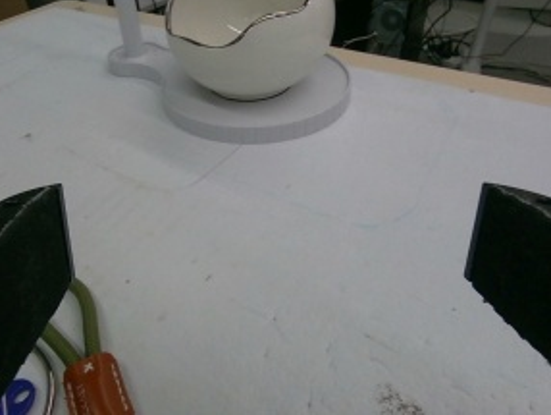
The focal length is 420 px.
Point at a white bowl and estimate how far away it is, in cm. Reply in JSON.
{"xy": [253, 51], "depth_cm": 28.9}
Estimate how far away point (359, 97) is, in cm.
36.2
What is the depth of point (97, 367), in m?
0.178
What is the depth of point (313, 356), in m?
0.189
